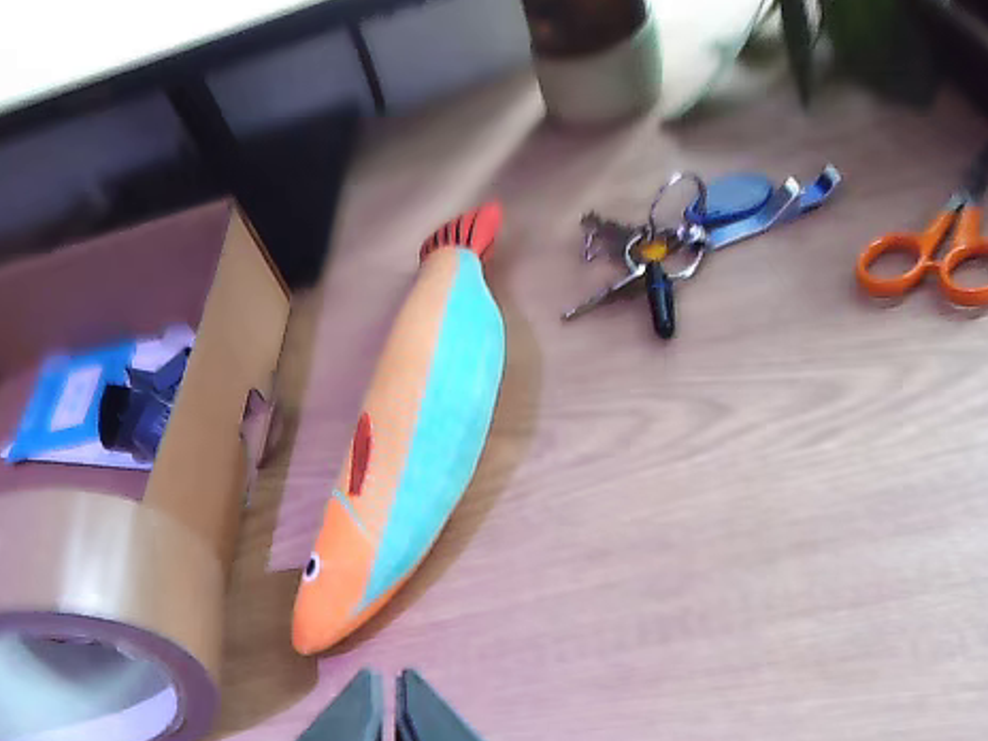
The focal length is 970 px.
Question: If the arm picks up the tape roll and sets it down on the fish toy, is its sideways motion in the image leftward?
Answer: no

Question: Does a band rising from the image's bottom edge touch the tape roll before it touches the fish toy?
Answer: yes

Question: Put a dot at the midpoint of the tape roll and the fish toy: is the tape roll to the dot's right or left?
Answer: left

